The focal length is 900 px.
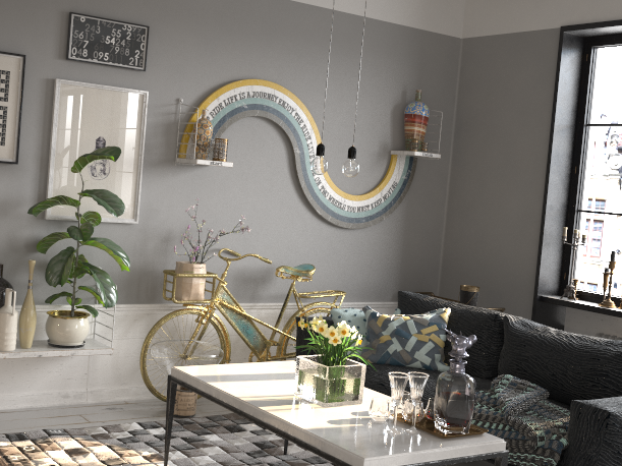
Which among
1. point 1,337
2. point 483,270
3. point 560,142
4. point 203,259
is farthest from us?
point 483,270

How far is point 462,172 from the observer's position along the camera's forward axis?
6.85m

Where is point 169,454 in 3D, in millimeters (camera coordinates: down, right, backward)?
(1104, -706, -4485)

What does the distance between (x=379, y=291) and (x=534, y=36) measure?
83.5 inches

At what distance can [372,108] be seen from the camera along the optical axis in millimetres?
6451

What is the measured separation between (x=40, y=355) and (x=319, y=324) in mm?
1887

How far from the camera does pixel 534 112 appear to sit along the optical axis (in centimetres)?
631

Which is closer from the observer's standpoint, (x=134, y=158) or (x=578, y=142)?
(x=134, y=158)

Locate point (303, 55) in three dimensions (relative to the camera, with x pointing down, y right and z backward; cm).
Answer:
(-120, -5, -606)

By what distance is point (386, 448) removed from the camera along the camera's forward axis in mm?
3253

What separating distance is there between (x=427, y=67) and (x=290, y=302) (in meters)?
2.05

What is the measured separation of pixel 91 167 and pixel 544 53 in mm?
3194

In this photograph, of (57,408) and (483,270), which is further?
(483,270)

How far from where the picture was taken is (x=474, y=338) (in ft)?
11.7

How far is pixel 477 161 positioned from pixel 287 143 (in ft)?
5.09

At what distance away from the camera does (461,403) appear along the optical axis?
3.49 meters

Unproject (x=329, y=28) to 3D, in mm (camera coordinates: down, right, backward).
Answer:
(-1399, 125, -6162)

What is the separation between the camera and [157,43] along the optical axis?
5.42 meters

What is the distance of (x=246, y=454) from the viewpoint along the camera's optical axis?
463 cm

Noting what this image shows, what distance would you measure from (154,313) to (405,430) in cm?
249

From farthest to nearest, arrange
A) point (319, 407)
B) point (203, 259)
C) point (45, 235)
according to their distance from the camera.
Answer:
point (203, 259), point (45, 235), point (319, 407)

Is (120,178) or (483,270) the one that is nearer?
(120,178)

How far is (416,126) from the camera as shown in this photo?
6.49 metres
